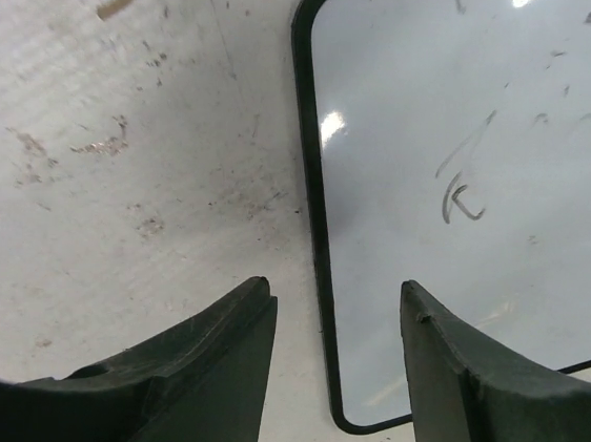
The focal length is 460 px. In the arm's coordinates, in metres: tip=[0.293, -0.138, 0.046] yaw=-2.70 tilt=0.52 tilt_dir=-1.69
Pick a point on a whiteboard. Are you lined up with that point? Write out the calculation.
Whiteboard: at (508, 98)
Where the gripper would land: (309, 236)
Offset right in the image: about 0.083 m
Offset up in the image: about 0.051 m
Image right, in the arm's axes = (cos(yaw), sin(yaw)) = (cos(-2.70), sin(-2.70)) = (-0.904, -0.427)
Image up, in the arm's axes = (-sin(yaw), cos(yaw)) = (0.427, -0.904)
Move = offset right * image right + offset up * image up = 0.083 * (-0.904, -0.427) + 0.051 * (0.427, -0.904) = (-0.053, -0.082) m
Target = tip + move = (0.293, -0.138) + (-0.053, -0.082) = (0.240, -0.220) m
Distance to move = sqrt((-0.053)^2 + (-0.082)^2) = 0.098 m
Lined up (within 0.02 m)? 0.098 >= 0.02, so no
